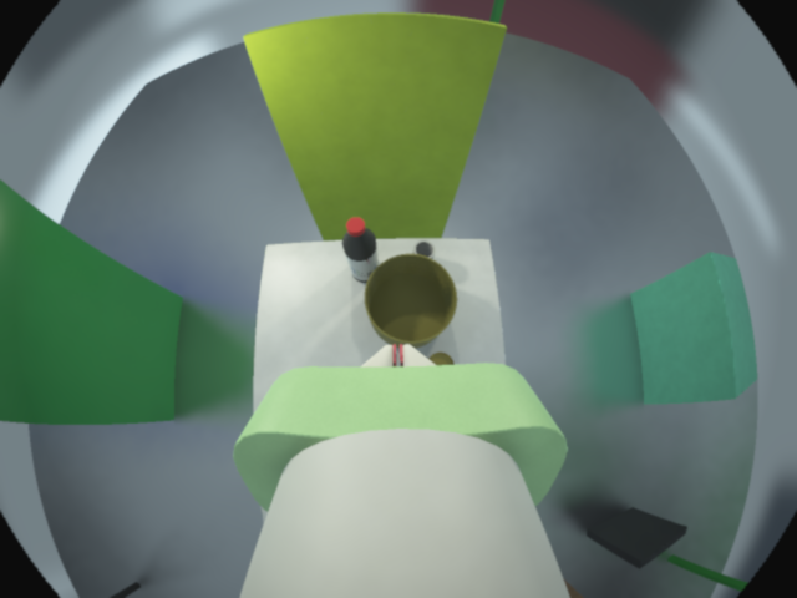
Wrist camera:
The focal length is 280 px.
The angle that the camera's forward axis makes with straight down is 17°.
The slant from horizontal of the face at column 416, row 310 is 0°.
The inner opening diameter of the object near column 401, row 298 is 6.4 inches.
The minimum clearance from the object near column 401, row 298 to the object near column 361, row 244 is 0.6 inches.
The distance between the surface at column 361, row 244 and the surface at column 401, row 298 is 6.8 inches.
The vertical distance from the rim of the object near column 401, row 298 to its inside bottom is 3.6 inches.
